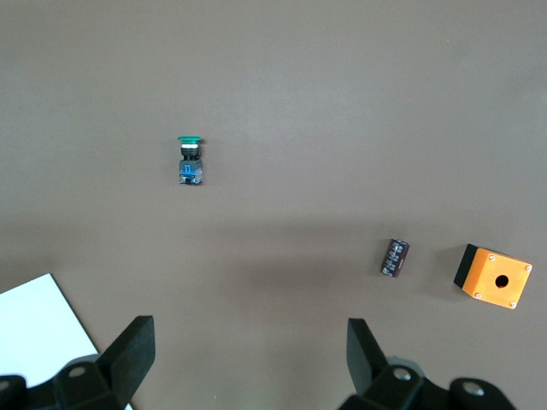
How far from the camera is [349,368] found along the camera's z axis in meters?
0.143

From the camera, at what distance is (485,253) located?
0.533m

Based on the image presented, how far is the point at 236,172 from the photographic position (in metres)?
0.576

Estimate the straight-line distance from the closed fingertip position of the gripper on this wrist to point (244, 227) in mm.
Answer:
427

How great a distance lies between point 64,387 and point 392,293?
22.52 inches

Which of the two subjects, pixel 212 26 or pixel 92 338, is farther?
pixel 92 338

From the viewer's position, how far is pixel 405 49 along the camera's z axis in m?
0.534

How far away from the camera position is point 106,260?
0.610 meters

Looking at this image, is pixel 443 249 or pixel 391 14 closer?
pixel 391 14

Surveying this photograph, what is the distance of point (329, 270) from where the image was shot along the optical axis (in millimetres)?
591

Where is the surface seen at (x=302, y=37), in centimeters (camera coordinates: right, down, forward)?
(4.5, -27.8, 53.9)

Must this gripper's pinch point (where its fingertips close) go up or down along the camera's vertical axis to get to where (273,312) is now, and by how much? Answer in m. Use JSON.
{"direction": "down", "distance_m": 0.135}

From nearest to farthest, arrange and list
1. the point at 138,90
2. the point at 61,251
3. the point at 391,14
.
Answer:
the point at 391,14, the point at 138,90, the point at 61,251

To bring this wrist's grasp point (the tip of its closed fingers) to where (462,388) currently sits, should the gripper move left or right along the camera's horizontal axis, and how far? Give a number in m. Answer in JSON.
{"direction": "right", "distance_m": 0.066}

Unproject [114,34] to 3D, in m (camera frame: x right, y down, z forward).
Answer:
(-0.273, -0.291, 0.554)

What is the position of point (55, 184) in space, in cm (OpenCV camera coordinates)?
(-40.1, -3.9, 59.6)

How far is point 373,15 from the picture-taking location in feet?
1.737

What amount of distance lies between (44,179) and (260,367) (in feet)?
1.732

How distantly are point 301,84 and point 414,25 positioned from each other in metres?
0.203

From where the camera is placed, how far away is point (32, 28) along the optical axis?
559 millimetres

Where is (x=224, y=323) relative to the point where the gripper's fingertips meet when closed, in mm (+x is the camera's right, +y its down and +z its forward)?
(-85, 158, 451)

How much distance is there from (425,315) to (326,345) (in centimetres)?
18.6

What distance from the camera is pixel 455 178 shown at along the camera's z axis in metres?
0.559

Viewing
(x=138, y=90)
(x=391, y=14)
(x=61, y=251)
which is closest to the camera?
(x=391, y=14)

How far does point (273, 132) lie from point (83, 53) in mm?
353

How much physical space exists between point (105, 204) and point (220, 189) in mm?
213
